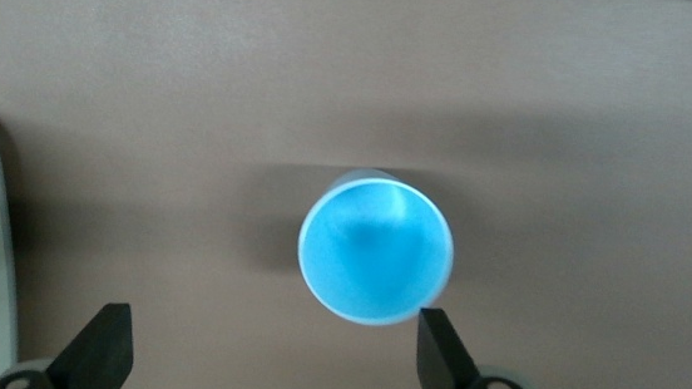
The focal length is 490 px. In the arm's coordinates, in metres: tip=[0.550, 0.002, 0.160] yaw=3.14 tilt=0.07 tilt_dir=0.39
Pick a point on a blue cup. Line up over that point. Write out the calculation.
Blue cup: at (375, 241)
Spot straight below the gripper: (298, 245)
Gap right in the image ≈ 0.047 m
Gap up in the image ≈ -0.018 m
Image right, in the arm's axes = (cos(yaw), sin(yaw)) = (cos(3.14), sin(3.14)) = (-1.000, 0.002)
Image up, in the arm's axes = (-sin(yaw), cos(yaw)) = (-0.002, -1.000)
Move = gap right × image right + gap up × image up = 0.047 × (-1.000, 0.002) + (-0.018) × (-0.002, -1.000) = (-0.047, 0.018) m
New position = tip + move = (0.550, 0.002) + (-0.047, 0.018) = (0.503, 0.020) m
Length of the move = √((-0.047)² + 0.018²) = 0.050 m
Lined up before the move (within 0.02 m)? 0.050 ≥ 0.02, so no
